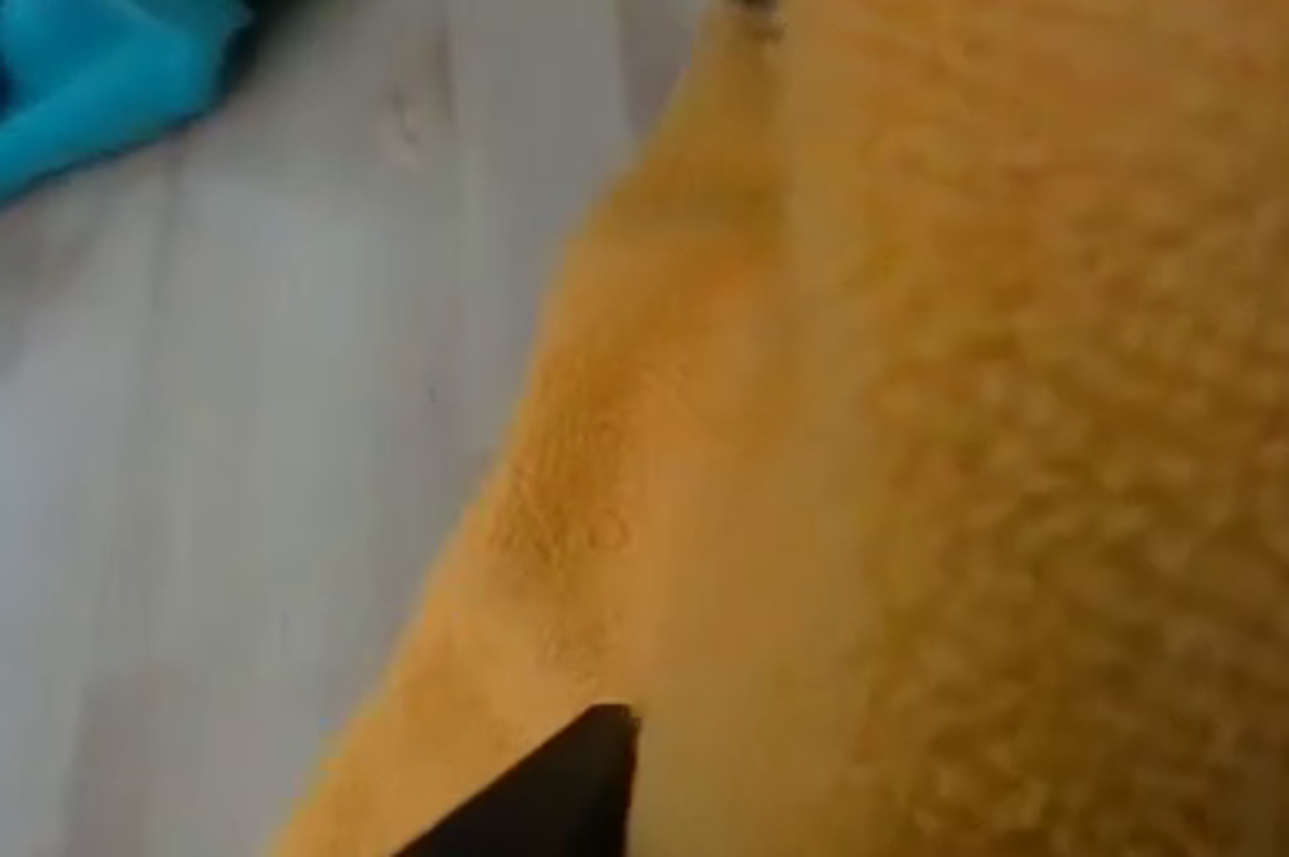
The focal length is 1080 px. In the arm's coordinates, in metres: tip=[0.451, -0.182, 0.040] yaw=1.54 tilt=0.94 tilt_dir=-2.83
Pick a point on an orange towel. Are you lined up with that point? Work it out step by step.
Orange towel: pixel (725, 739)
Going straight down, the gripper lands at: (884, 848)
Error right in the image: about 0.007 m (measured parallel to the ground, though from here the point appears left of the landing spot)
Error up in the image: about -0.010 m (measured parallel to the ground, though from here the point appears above the landing spot)
Image right, in the arm's axes = (cos(yaw), sin(yaw)) = (cos(1.54), sin(1.54)) = (0.031, 1.000)
Image up, in the arm's axes = (-sin(yaw), cos(yaw)) = (-1.000, 0.031)
Move = error right * image right + error up * image up = 0.007 * (0.031, 1.000) + (-0.010) * (-1.000, 0.031) = (0.010, 0.007) m
Target = tip + move = (0.451, -0.182) + (0.010, 0.007) = (0.461, -0.175) m
Distance to move = sqrt(0.010^2 + 0.007^2) = 0.012 m
Lined up (within 0.02 m)? 0.012 < 0.02, so yes
